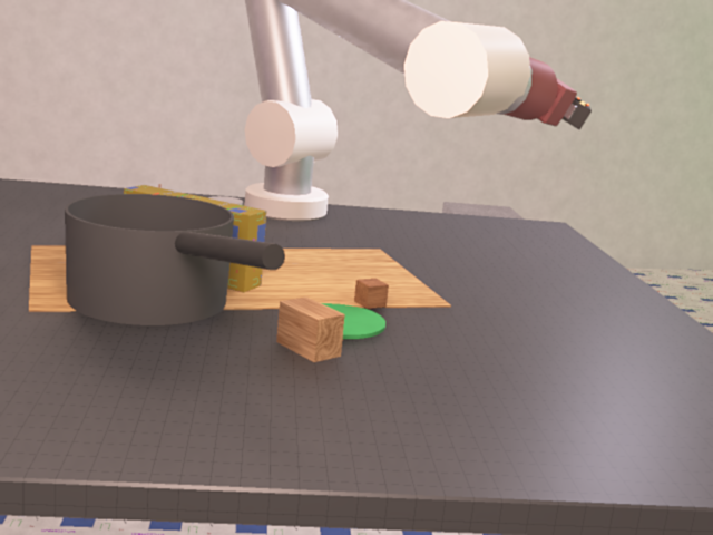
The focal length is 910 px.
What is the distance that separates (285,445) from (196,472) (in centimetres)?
7.7

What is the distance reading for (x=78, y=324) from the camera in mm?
870

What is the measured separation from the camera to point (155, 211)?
3.332ft

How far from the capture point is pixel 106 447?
643 millimetres

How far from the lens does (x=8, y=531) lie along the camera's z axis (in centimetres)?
196.2

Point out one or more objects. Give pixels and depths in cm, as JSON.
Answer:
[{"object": "pot", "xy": [154, 260], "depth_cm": 86.4}, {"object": "block", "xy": [310, 329], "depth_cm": 83.6}, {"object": "cube", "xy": [371, 293], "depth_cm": 99.5}]

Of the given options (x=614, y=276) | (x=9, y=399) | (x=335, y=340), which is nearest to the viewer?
(x=9, y=399)

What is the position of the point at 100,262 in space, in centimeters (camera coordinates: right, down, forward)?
(-24.5, -0.5, 86.7)

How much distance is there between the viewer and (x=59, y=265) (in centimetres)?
104.1

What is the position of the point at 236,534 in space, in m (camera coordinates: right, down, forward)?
(-0.269, 0.600, 2.035)

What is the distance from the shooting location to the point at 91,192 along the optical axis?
1.44 meters

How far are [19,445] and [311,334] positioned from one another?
0.29 metres

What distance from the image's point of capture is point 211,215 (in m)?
1.00

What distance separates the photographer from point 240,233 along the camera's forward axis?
996 mm

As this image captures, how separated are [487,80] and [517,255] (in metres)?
0.44

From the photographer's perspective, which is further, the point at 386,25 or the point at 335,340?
the point at 386,25

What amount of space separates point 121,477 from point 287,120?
32.12 inches

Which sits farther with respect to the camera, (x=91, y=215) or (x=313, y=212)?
(x=313, y=212)
